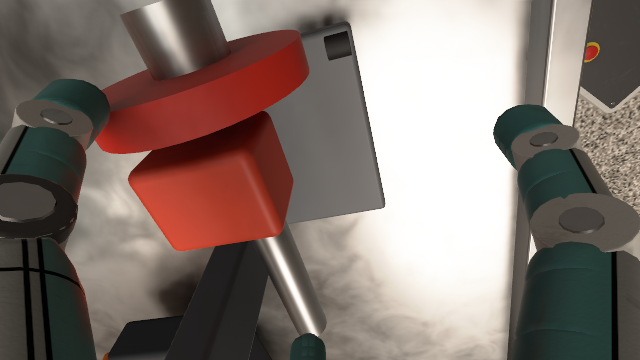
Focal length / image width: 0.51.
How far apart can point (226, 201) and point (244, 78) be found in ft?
0.162

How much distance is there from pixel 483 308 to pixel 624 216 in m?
0.467

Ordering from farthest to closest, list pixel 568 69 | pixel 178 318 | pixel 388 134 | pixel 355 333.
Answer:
pixel 355 333, pixel 178 318, pixel 388 134, pixel 568 69

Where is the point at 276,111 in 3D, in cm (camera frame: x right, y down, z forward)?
(-3.8, -5.9, 28.8)

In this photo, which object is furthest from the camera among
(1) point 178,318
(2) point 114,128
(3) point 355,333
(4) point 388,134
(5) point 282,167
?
(3) point 355,333

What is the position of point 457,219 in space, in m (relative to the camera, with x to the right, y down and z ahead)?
(0.156, 0.045, 0.379)

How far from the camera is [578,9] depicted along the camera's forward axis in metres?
0.231

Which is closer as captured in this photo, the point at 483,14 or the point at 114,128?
the point at 114,128

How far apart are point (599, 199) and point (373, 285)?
1.332ft

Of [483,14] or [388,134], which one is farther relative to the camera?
[388,134]

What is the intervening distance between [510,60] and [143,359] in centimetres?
52.1

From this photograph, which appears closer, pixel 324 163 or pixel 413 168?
pixel 324 163

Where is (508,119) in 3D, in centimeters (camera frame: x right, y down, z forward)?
(6.2, -2.0, 10.9)

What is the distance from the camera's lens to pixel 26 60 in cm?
30.7

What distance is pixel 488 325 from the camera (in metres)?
0.483

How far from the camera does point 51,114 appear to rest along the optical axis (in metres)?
0.086

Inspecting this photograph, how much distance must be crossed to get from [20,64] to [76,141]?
1.066ft

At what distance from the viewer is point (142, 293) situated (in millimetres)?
489

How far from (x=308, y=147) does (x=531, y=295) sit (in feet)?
0.834

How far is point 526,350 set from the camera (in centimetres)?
5.4

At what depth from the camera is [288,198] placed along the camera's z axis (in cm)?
16.0

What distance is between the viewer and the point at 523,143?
0.096m

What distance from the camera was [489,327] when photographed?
1.593 ft
